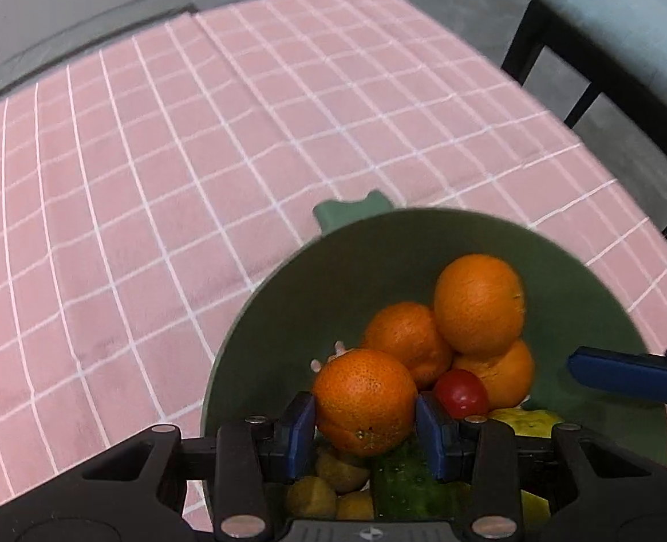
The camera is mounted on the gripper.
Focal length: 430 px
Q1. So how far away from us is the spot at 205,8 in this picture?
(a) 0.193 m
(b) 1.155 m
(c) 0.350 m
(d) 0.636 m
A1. b

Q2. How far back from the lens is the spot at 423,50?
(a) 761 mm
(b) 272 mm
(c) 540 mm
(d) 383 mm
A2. d

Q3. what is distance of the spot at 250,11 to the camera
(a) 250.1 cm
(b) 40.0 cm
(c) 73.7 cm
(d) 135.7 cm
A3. b

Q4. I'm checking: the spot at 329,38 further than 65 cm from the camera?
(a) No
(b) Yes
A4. a

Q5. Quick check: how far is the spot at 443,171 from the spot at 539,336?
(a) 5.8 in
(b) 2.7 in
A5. a

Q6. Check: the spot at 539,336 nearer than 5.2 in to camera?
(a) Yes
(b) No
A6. b

